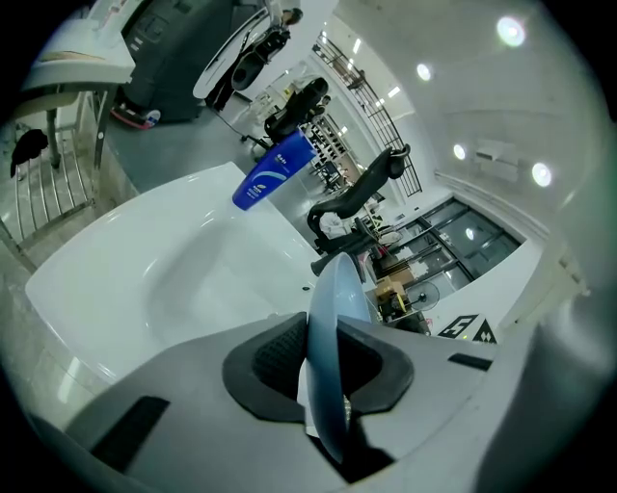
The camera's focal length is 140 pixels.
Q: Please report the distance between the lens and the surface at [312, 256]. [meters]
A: It's roughly 0.427 m from the lens.
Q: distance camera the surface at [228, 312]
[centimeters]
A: 25.9 cm, roughly.
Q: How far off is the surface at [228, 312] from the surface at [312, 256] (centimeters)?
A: It's about 26.4 cm.
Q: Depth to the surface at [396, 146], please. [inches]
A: Maybe 168.4 in.
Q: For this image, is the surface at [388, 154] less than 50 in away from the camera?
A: Yes
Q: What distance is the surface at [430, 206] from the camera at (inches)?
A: Approximately 177.5 in.
